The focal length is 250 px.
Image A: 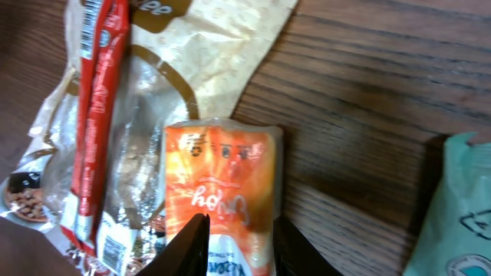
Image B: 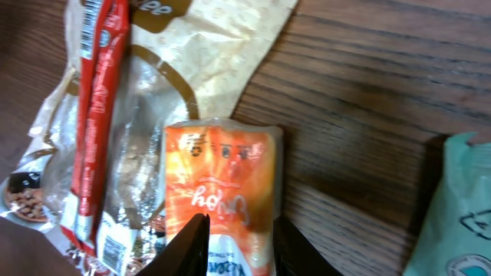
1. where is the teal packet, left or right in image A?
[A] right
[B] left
A
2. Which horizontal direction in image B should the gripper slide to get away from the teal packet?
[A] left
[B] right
A
